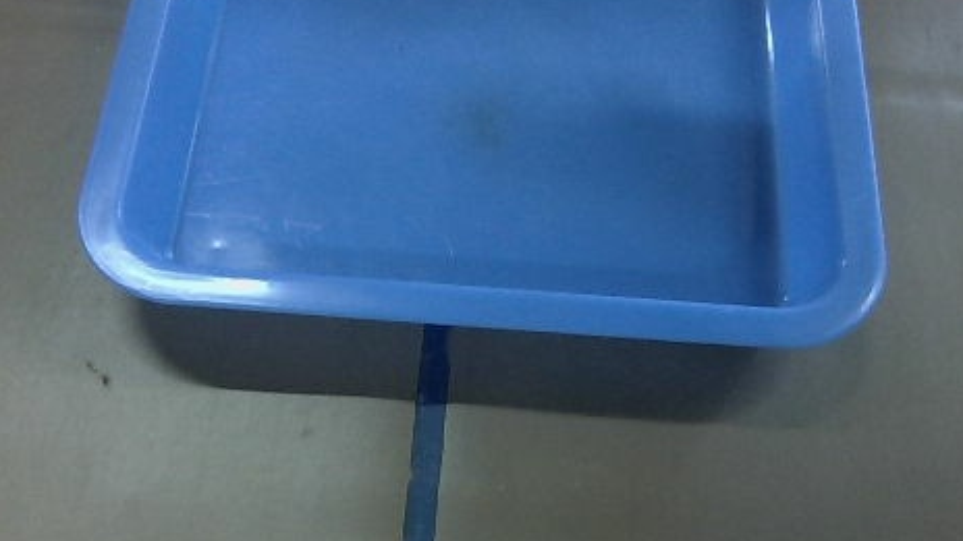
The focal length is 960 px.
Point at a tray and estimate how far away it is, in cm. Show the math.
Location: (480, 297)
Endpoints: (100, 124), (868, 124)
Apparent size = 868 - 100 = 768 px
Actual size ≈ 26.2 cm
Distance = focal length · actual size / apparent size = 960 · 26.2 / 768 = 32.8 cm
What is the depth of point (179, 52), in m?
0.354
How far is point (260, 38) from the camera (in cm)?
37.5
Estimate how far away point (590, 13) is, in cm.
38.5
